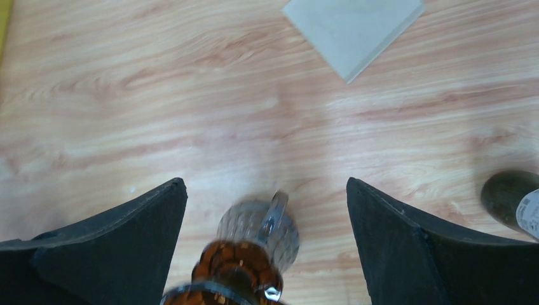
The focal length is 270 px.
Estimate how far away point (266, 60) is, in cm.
33.7
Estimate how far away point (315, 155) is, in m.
0.347
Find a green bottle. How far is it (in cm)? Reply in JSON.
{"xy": [510, 192], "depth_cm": 28.2}
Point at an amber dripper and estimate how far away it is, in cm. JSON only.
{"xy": [252, 253], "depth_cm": 25.7}
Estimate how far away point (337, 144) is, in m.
0.340
